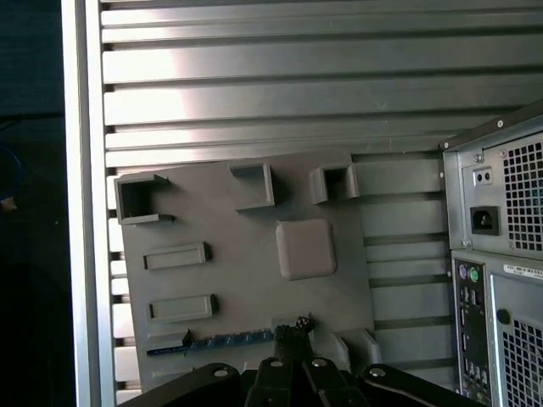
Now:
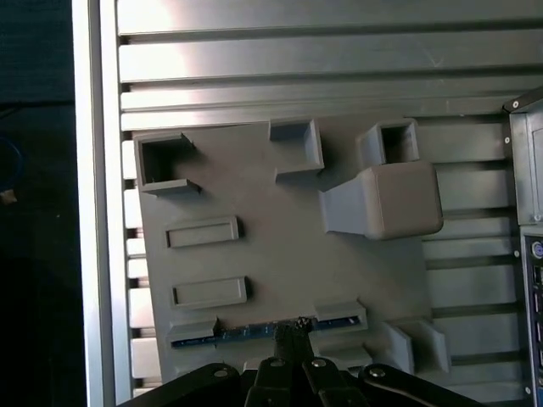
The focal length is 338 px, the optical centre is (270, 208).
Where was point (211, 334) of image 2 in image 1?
[181, 344]
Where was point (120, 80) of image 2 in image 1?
[105, 123]
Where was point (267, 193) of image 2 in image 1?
[231, 222]
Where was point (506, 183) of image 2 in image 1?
[441, 212]
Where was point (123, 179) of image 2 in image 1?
[107, 209]
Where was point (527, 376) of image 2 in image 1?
[457, 379]
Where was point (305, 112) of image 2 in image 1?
[265, 150]
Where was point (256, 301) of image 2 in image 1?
[221, 315]
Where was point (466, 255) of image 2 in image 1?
[406, 275]
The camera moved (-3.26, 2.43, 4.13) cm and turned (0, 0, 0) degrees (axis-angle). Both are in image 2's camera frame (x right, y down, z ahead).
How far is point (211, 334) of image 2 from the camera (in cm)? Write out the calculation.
Same point in image 1: (181, 344)
Lens distortion: small
Without the rotation = (181, 344) rotated by (0, 0, 0) degrees = (181, 344)
Disparity in x = 181 - 211 = -30 px
Pixels from centre = 181 - 270 = -89 px
Depth = (focal length × move right - pixels from centre × move ahead) / disparity = (338 × (-3.26) - (-89) × 4.13) / (-30) = (-1101.88 - (-367.57)) / (-30) = -734.31 / (-30) = 24.5 cm
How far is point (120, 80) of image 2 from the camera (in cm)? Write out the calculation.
Same point in image 1: (105, 123)
Lens distortion: small
Without the rotation = (105, 123) rotated by (0, 0, 0) degrees = (105, 123)
Disparity in y = 123 - 80 = 43 px
Pixels from centre = 123 - 208 = -85 px
Depth = (focal length × move down - pixels from centre × move ahead) / disparity = (338 × 2.43 - (-85) × 4.13) / 43 = (821.34 - (-351.05)) / 43 = 1172.39 / 43 = 27.3 cm
